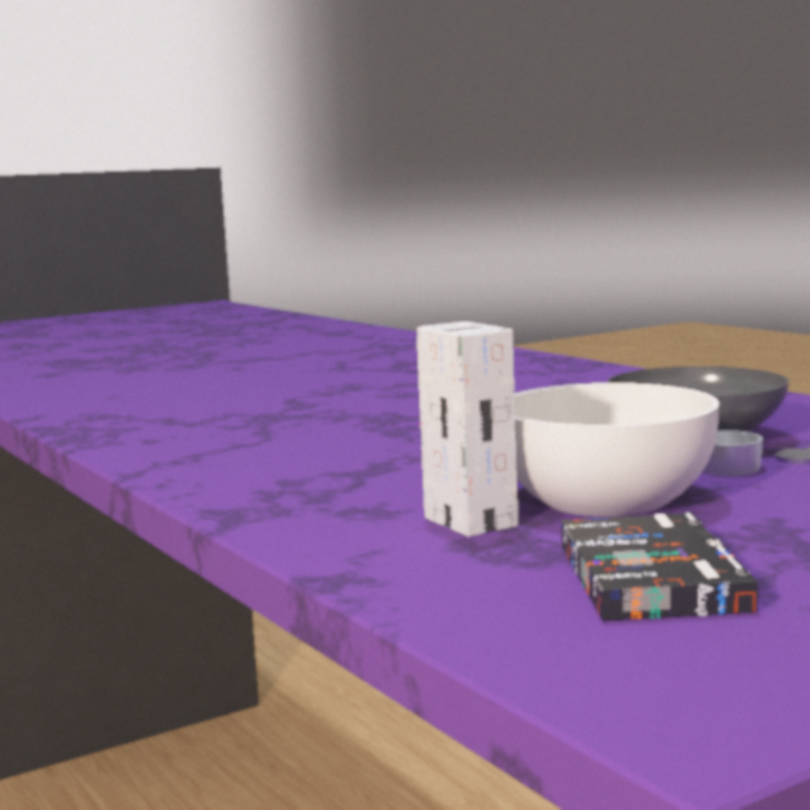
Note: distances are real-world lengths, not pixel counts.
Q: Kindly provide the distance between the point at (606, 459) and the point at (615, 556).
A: around 94 mm
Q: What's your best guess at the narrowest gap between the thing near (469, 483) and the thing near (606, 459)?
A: around 8 mm
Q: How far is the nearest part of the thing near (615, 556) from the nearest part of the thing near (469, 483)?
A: around 46 mm
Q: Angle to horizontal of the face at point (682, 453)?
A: around 80°
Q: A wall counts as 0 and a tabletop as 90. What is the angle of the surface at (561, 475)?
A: around 21°
